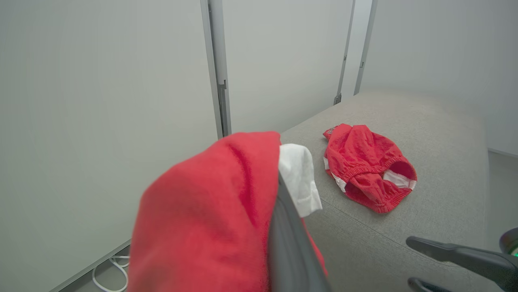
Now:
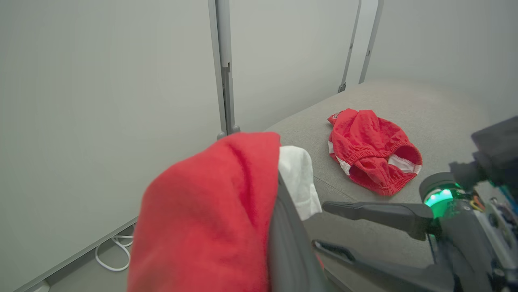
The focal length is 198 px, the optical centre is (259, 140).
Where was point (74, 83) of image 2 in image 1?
[71, 107]
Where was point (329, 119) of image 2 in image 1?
[324, 134]
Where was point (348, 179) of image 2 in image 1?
[344, 195]
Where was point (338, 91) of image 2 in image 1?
[334, 102]
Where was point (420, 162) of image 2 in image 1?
[414, 177]
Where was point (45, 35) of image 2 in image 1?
[43, 62]
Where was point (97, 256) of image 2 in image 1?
[94, 278]
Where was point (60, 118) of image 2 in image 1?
[57, 142]
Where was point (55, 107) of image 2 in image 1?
[53, 131]
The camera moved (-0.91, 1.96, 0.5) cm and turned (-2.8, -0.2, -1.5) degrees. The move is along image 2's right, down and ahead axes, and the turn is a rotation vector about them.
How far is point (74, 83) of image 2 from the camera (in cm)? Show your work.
In image 1: (71, 107)
Lens distortion: too large to triangulate
Depth ≈ 41.8 cm
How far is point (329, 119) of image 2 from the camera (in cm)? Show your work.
In image 1: (324, 134)
Lens distortion: small
Corrected for the turn = (324, 134) rotated by (2.8, 0.2, 1.5) degrees = (325, 126)
Shift in y = 126 - 119 = 7 px, too small to triangulate
Depth ≈ 56.0 cm
